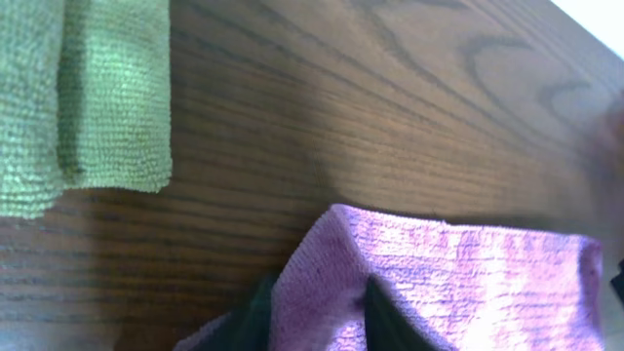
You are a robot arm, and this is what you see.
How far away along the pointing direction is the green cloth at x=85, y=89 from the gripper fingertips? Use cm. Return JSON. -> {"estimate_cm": 1.1}
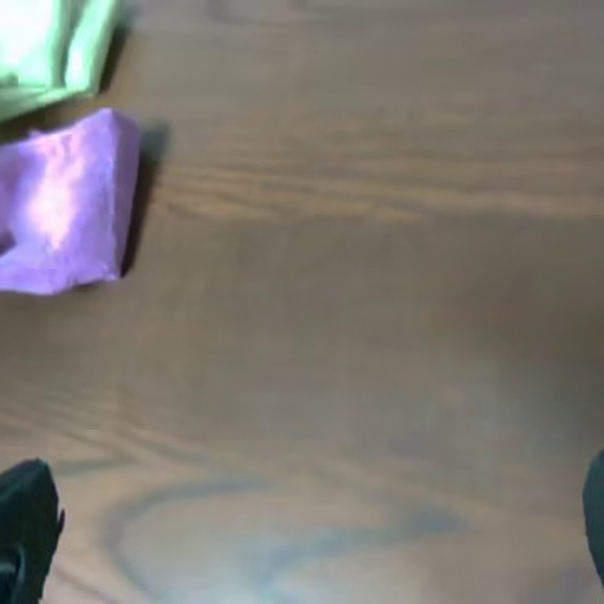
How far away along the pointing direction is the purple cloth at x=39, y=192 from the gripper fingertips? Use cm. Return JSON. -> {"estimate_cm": 35.1}
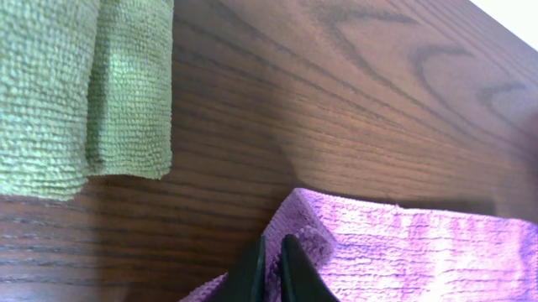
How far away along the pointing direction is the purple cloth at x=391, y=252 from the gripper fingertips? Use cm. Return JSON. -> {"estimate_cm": 5.1}
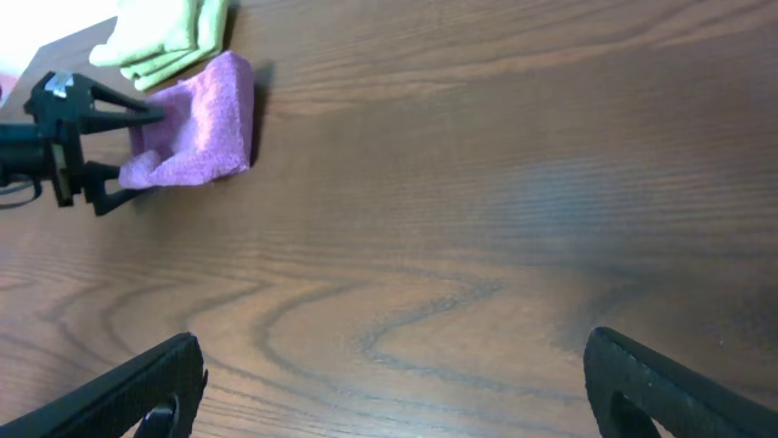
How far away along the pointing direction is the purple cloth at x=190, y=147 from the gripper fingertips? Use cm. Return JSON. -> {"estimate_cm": 33.2}
